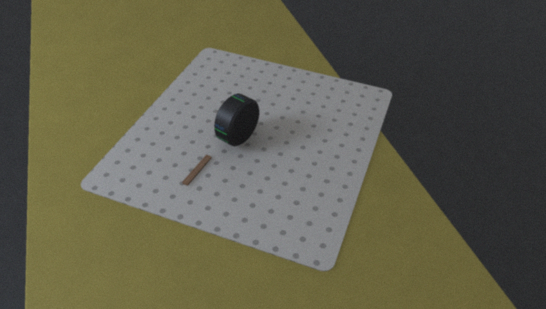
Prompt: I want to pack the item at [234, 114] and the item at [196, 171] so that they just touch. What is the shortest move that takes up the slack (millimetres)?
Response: 32 mm.

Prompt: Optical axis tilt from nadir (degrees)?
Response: 46°.

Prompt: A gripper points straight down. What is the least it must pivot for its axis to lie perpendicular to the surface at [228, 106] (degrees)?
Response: 23°.

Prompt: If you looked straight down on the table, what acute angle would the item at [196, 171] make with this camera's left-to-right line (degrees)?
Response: 63°.

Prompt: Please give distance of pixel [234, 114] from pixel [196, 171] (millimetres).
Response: 110 mm.

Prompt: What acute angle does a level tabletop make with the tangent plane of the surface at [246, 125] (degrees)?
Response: 90°.

